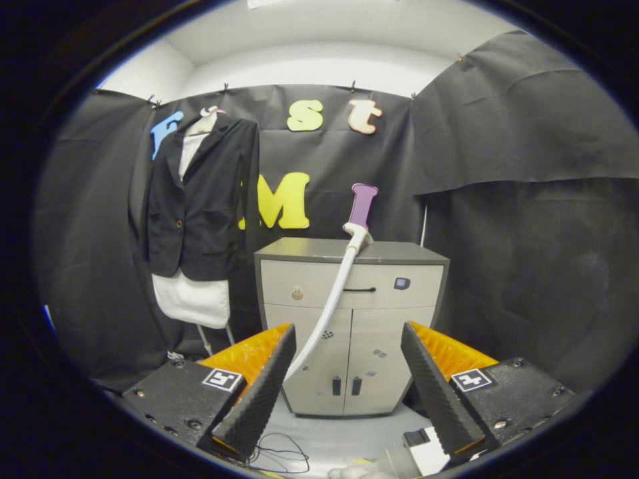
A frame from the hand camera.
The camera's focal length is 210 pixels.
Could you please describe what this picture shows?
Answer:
A wide-angle view past two orange and black gripper fingers shows a light-fronted cabinet with a curved white object leaning against it, a dark jacket on a stand, and colorful letters on black curtains.
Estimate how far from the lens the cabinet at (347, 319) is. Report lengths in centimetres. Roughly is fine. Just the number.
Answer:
56
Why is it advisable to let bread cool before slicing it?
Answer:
Cooling allows the crumb to set, so the loaf slices cleanly without becoming gummy or torn.
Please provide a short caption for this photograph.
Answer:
A robotic gripper faces a small cabinet and a hanging dark blazer in a black-draped room.
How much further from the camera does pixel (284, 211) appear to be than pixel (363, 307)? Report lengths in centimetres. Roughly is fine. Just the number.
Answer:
51
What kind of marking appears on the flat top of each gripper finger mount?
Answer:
A black and white square marker
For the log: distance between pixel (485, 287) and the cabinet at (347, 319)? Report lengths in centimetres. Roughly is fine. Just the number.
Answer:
48
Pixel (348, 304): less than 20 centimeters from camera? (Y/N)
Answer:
N
